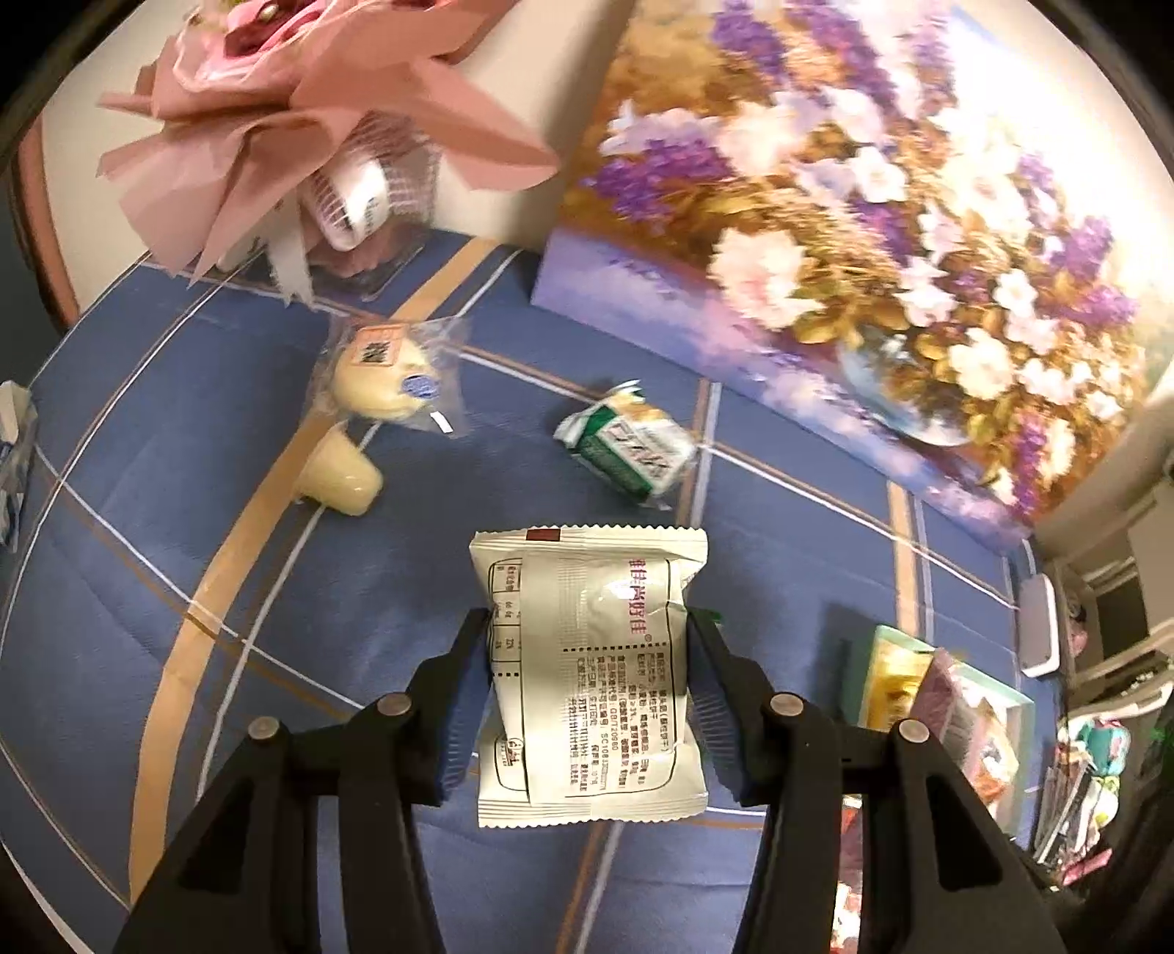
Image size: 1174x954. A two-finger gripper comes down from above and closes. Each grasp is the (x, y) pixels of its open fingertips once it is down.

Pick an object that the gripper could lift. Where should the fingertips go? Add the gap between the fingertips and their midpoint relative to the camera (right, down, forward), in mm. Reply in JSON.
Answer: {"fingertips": [[564, 413], [689, 487]], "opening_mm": 90, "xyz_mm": [26, -33, 275]}

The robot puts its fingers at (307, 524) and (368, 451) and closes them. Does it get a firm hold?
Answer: Yes

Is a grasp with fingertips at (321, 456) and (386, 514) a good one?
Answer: Yes

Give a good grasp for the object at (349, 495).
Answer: [[287, 521], [398, 467]]

